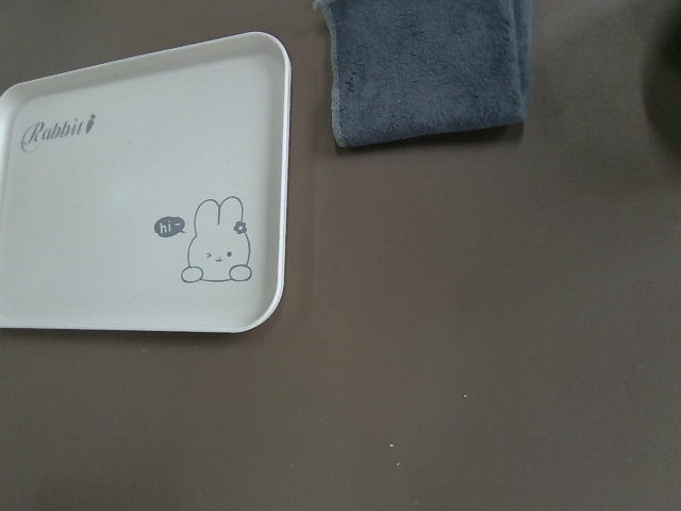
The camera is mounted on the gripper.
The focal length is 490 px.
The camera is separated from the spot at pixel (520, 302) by 29 cm.
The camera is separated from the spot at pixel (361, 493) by 30 cm.
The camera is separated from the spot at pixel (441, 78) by 31 cm.
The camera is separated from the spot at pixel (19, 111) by 46 cm.
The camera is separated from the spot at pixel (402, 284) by 31 cm.
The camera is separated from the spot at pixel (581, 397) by 27 cm.
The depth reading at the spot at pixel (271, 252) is 35 cm.
